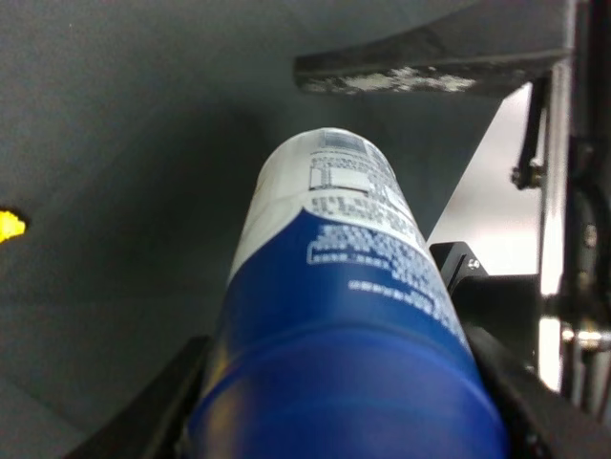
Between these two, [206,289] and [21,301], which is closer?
[21,301]

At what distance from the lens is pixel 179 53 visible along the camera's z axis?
1.215 feet

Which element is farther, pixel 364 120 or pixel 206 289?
pixel 364 120

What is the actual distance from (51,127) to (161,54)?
85 millimetres

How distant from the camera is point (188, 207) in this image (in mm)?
368

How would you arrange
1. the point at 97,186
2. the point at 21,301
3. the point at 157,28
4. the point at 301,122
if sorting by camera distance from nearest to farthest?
the point at 21,301, the point at 97,186, the point at 157,28, the point at 301,122

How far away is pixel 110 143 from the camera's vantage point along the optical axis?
1.106 ft

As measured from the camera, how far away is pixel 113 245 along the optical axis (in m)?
0.335

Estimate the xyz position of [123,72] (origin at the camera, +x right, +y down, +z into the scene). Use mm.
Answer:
(-107, -91, 344)

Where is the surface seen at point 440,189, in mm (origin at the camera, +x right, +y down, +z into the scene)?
(127, -34, 545)

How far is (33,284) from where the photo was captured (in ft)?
1.005

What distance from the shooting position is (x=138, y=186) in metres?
0.347

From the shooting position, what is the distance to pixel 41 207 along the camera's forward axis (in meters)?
0.311

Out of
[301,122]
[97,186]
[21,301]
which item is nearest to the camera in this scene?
[21,301]

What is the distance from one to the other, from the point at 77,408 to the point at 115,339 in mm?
40

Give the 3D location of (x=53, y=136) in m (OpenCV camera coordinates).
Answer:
(-0.136, -0.049, 0.317)

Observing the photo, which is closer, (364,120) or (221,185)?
(221,185)

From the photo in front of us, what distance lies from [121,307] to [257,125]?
0.155m

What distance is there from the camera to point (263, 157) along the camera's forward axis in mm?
409

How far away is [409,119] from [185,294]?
0.268 metres

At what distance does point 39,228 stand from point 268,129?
17.0cm

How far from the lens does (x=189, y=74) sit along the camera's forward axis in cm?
37.4

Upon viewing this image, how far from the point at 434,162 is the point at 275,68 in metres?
0.195
